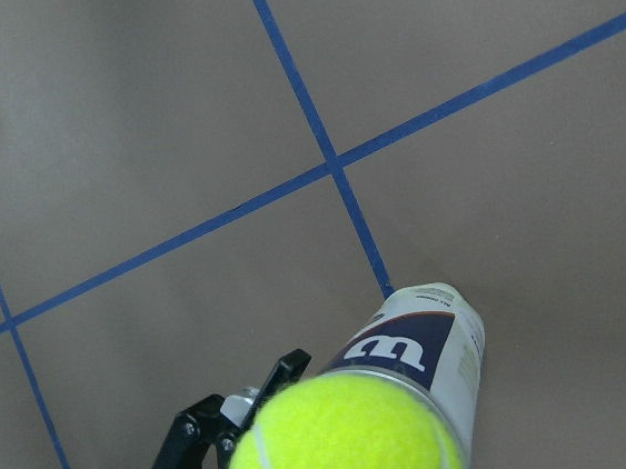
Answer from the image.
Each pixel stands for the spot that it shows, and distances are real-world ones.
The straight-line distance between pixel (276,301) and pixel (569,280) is 22.3 cm.
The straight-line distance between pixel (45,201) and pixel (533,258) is 45.1 cm.
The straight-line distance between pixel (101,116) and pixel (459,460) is 44.4 cm.
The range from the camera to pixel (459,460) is 15.1 cm.
